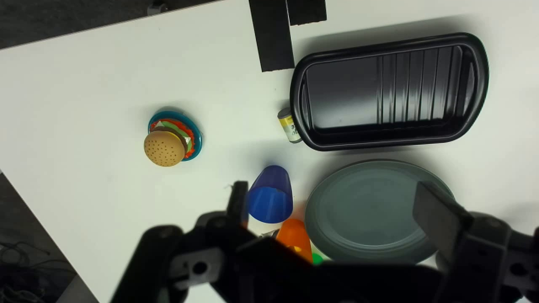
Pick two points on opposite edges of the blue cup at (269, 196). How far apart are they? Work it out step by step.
Actual span ≈ 9.5 cm
Edges: (266, 167), (272, 223)
Span in the image = sqrt((272 - 266)^2 + (223 - 167)^2) = 56 px
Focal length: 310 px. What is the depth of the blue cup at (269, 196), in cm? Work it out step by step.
Distance from the camera = focal length * actual span / span in the image = 310 * 9.5 / 56 = 52.6 cm
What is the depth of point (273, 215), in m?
0.52
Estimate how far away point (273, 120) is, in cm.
51.0
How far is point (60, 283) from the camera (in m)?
2.33
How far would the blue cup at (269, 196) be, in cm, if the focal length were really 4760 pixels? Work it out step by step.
Distance from the camera = focal length * actual span / span in the image = 4760 * 9.5 / 56 = 807.5 cm
